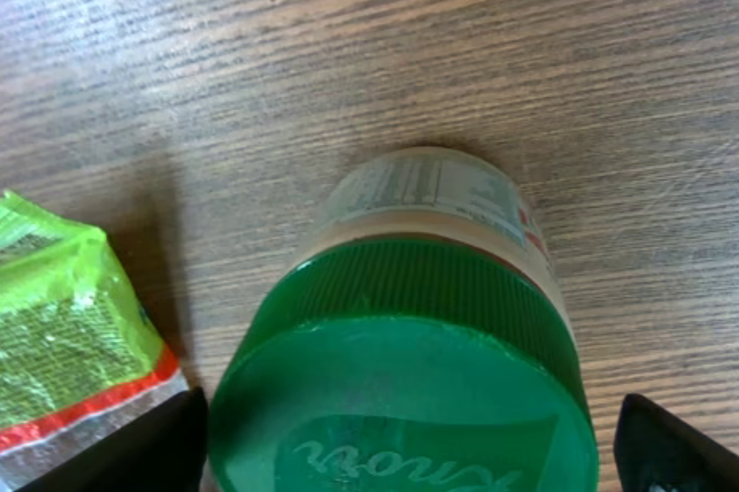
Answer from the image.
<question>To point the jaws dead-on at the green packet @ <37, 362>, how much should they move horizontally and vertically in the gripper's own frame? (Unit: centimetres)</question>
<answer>left 11.3 cm, down 3.2 cm</answer>
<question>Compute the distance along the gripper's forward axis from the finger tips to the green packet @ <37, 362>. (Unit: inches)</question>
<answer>about 2.1 in</answer>
